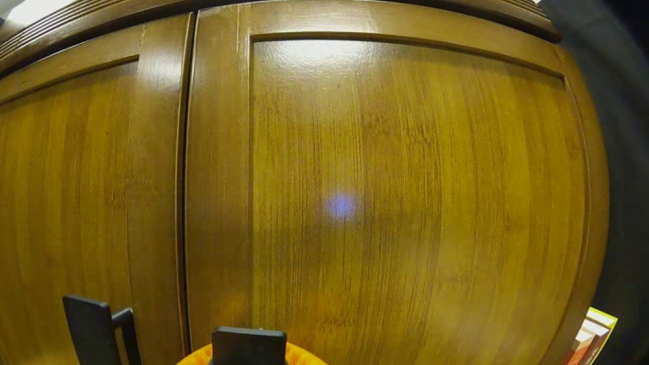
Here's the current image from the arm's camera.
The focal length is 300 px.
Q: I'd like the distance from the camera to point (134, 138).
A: 14.1 cm
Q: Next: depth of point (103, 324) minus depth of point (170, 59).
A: -3.9 cm
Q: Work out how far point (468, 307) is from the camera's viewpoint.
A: 14.9 cm
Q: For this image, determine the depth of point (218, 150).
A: 14.4 cm
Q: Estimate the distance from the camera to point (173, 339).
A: 13.2 cm
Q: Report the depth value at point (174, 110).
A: 14.3 cm
